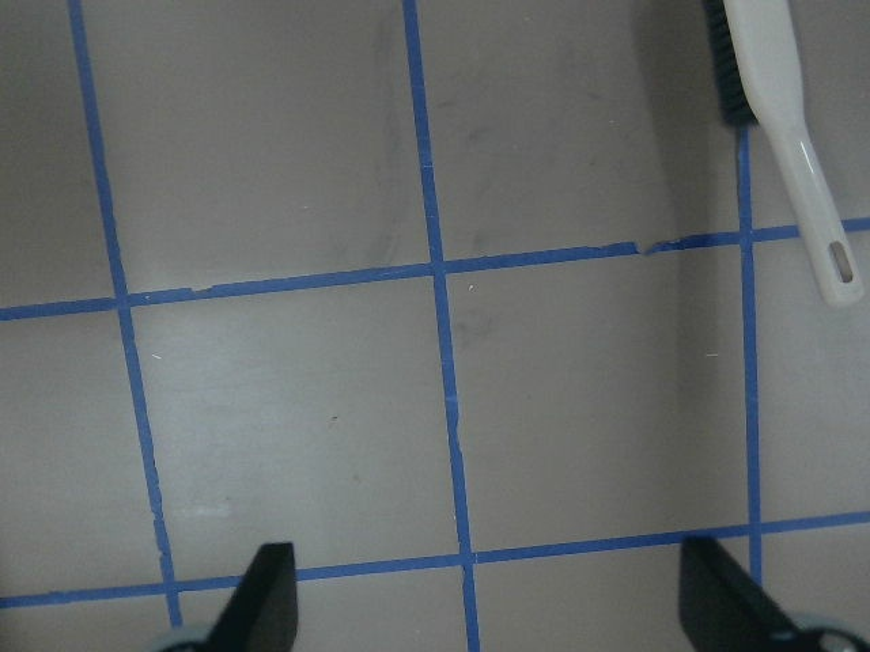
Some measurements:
In the wrist camera image, the vertical offset of the white brush handle at (759, 23) from the gripper's pointing line is 232 millimeters up.
To be level with the white brush handle at (759, 23), the gripper must still advance 270 millimeters.
The side offset from the fingertips to the white brush handle at (759, 23) works out to 197 millimeters to the right.
